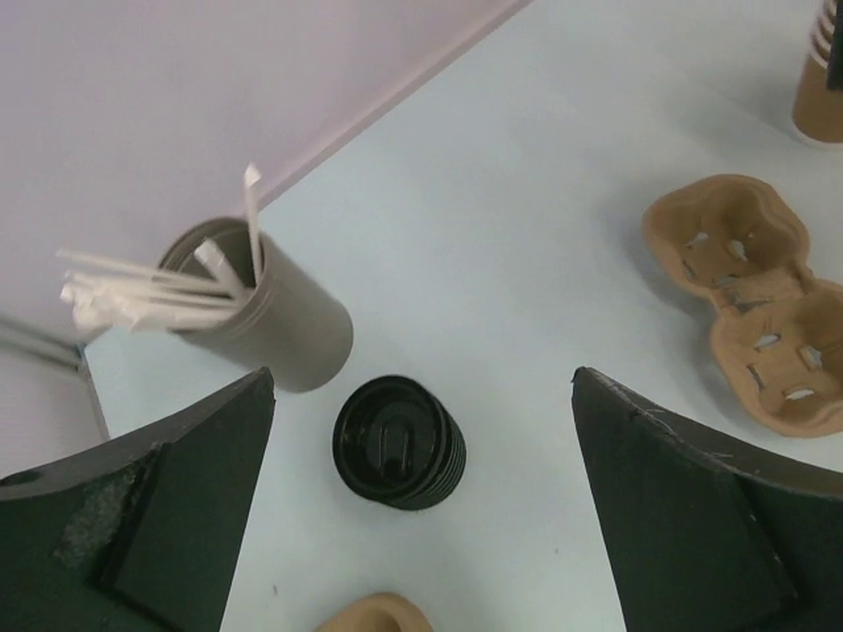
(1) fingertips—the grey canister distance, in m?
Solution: ~0.293 m
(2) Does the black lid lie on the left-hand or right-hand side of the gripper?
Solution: left
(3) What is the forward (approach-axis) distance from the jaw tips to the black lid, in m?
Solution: ~0.085 m
